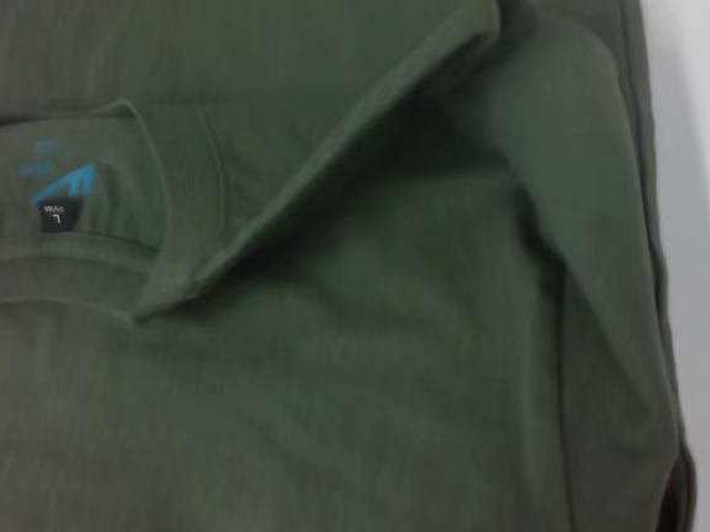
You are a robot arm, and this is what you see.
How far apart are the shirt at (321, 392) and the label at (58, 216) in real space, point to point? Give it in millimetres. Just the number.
146

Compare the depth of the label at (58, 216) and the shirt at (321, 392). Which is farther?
label

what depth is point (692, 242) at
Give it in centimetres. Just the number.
21.8

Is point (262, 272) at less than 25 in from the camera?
yes

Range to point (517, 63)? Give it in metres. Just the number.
0.223

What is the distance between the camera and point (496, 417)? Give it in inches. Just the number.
8.8

